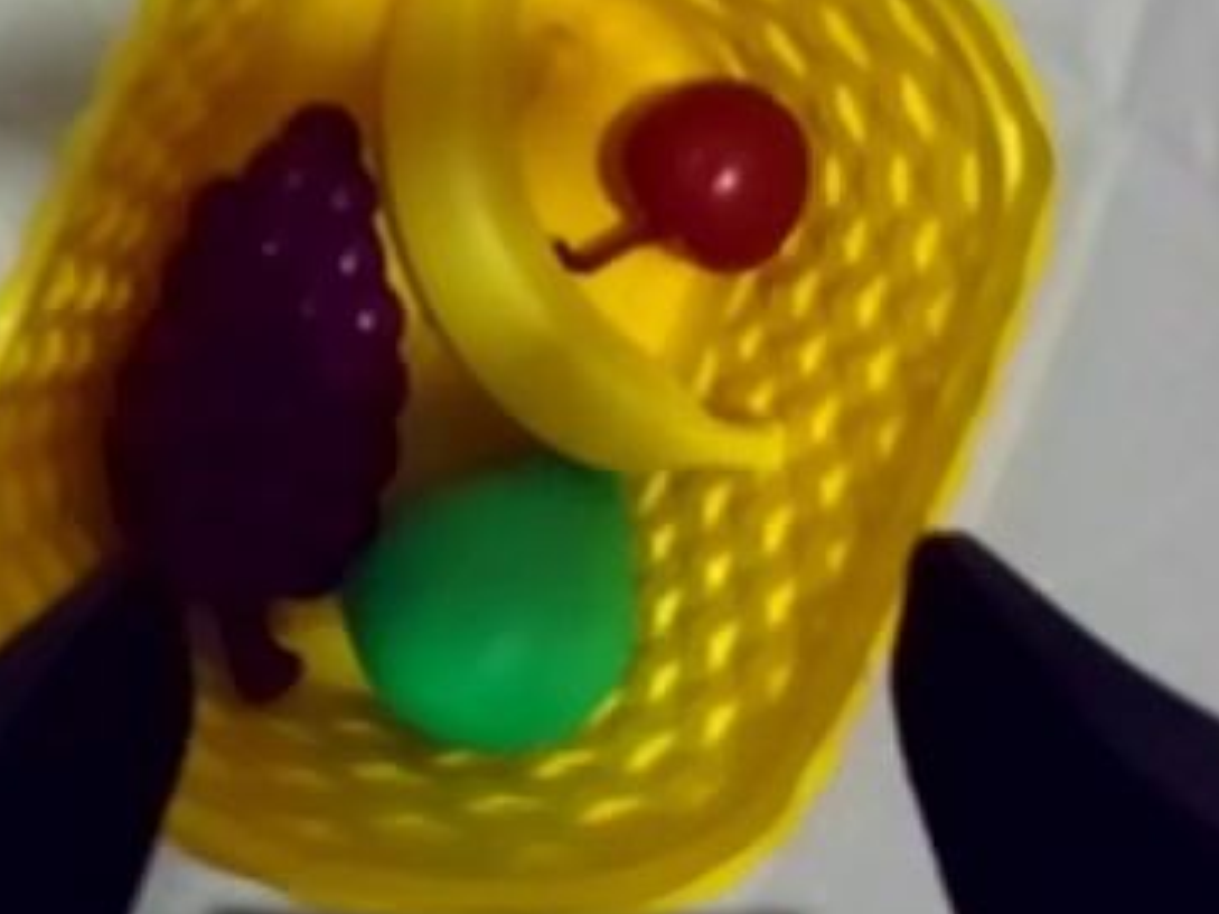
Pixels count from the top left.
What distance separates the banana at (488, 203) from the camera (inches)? 11.3 inches
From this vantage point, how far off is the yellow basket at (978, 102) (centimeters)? 26.5 centimeters
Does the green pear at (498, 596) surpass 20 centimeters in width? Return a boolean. false
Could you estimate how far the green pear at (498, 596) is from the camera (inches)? 10.4 inches
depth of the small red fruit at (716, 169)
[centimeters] 29.7 centimeters
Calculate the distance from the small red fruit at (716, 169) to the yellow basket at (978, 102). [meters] 0.063 meters
